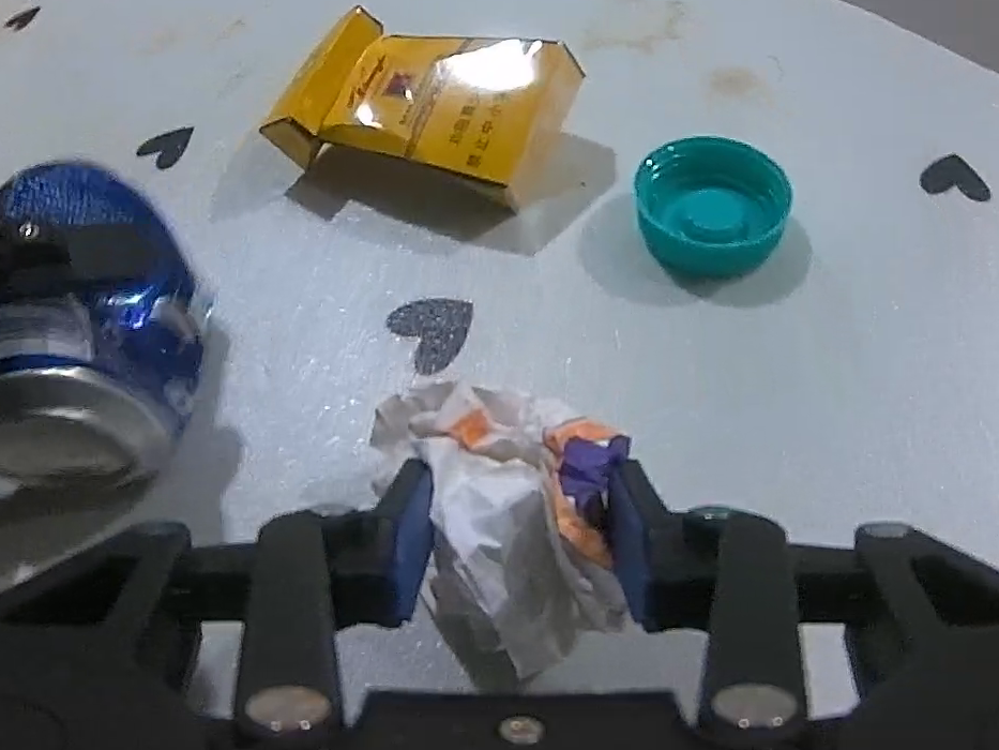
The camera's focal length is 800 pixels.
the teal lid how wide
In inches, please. 2.0
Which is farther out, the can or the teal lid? teal lid
